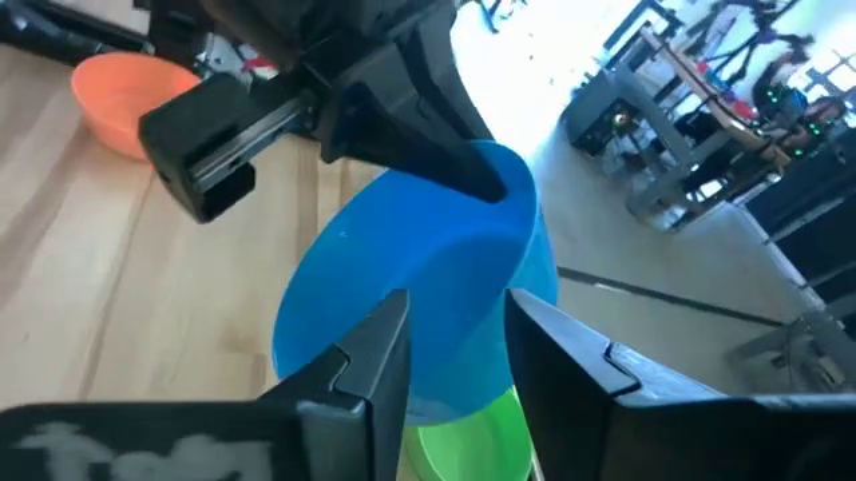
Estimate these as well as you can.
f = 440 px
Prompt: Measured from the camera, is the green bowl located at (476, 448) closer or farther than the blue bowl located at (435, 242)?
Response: farther

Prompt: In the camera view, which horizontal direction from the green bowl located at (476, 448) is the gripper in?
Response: left

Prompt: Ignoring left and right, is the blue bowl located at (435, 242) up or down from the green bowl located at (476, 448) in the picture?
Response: up

